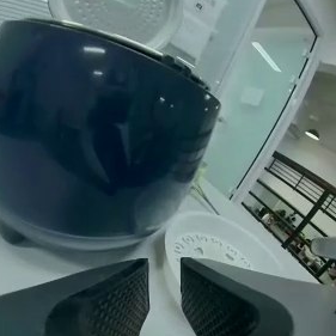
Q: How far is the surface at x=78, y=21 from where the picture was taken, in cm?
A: approximately 24.8 centimetres
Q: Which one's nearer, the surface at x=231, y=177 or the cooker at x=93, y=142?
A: the cooker at x=93, y=142
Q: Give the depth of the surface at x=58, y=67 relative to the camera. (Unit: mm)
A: approximately 92 millimetres
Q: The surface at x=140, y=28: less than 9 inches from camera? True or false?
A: false
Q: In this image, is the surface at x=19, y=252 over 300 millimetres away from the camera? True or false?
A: false
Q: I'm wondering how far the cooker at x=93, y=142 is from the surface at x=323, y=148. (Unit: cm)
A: approximately 611.0 centimetres
